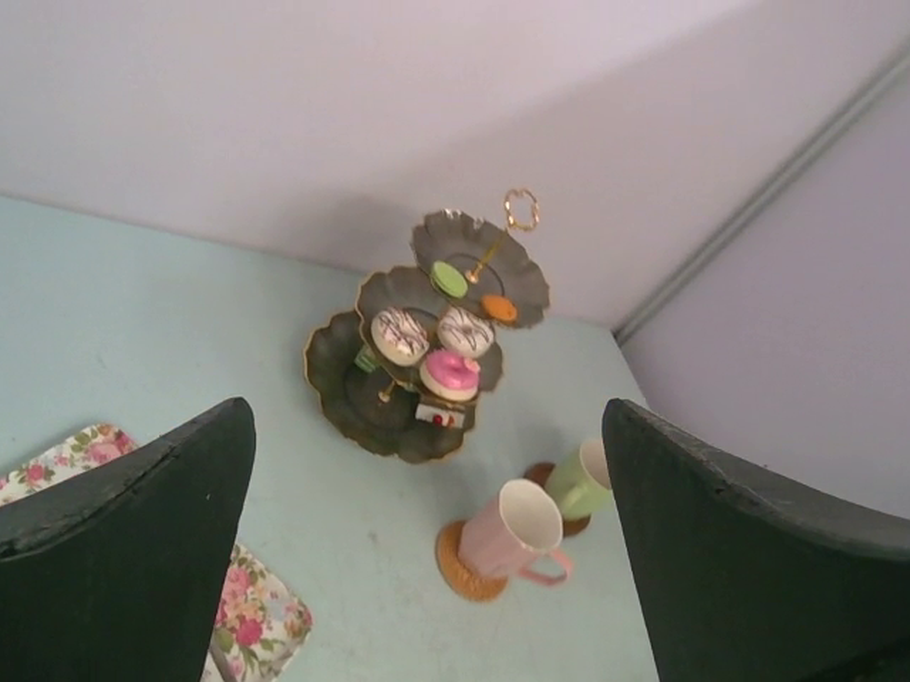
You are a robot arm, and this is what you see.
**Question:** Using top-left origin pixel coordinates, which of the pink iced toy doughnut or the pink cup has the minimum vertical coordinate?
**Answer:** The pink iced toy doughnut.

**Question:** In photo terms, if a rope tied to the floral cloth seen at (263, 617) is pulled leftwards, does the floral cloth seen at (263, 617) move away from the centre or toward the centre?
**Answer:** Away from the centre.

